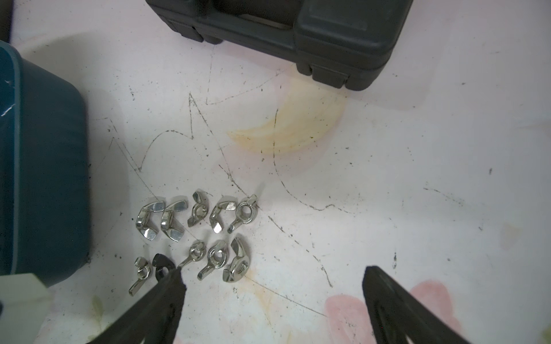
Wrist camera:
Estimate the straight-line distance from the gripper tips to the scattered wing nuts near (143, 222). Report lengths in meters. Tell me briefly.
Roughly 0.167 m.
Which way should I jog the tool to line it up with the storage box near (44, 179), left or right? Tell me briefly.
Left, judging by the image.
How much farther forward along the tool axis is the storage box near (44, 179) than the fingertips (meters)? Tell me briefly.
That'd be 0.094 m.
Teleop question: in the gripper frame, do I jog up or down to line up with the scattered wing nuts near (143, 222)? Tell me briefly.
You'd move down.
